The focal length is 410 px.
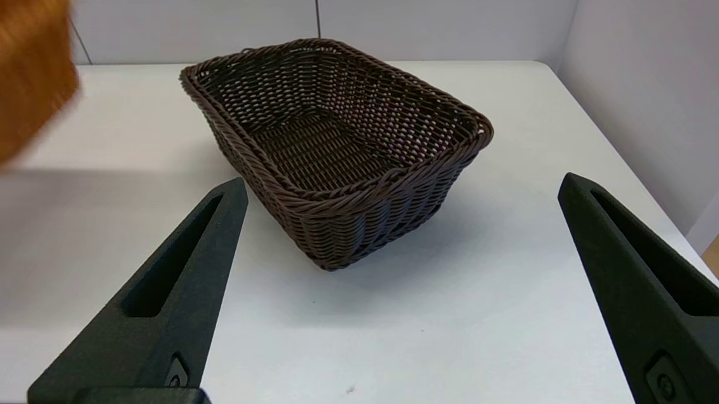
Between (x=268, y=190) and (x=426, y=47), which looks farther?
(x=426, y=47)

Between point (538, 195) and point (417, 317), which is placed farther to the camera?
point (538, 195)

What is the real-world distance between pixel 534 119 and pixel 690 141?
188 mm

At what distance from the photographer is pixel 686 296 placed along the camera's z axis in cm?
8.1

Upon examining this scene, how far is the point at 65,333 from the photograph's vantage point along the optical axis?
31.7cm

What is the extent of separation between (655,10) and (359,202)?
0.425 meters

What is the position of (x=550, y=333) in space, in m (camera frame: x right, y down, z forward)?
(0.142, 0.098, 0.302)

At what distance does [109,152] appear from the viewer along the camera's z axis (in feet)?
1.734

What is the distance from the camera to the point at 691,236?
403 mm

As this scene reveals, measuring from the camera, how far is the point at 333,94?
53.0cm

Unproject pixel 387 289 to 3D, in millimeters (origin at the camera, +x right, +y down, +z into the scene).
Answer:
(23, 73, 340)

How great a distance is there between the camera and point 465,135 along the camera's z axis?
0.363 metres

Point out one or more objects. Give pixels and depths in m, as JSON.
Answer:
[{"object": "dark basket", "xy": [332, 146], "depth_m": 0.490}]

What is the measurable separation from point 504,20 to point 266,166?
0.533 m

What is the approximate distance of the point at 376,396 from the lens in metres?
0.271

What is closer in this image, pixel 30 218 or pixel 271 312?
pixel 271 312

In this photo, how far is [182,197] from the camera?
0.448m

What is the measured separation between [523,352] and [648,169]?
1.024 ft
